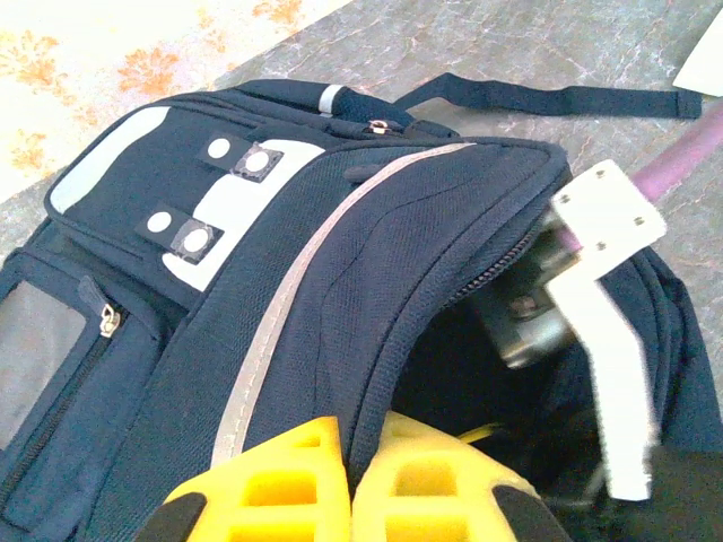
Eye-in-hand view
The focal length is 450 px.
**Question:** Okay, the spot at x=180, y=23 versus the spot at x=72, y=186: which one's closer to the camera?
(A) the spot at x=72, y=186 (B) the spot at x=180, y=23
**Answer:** A

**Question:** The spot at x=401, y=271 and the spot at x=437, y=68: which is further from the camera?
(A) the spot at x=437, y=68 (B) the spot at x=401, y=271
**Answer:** A

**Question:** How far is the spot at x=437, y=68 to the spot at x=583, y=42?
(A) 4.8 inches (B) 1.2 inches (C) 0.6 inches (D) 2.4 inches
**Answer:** A

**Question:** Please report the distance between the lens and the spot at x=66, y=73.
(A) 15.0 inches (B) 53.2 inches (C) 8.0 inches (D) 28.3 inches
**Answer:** A

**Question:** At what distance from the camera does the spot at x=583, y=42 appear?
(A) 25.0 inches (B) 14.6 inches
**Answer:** B

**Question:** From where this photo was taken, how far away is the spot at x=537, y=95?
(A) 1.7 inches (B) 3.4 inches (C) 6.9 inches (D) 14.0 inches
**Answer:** D

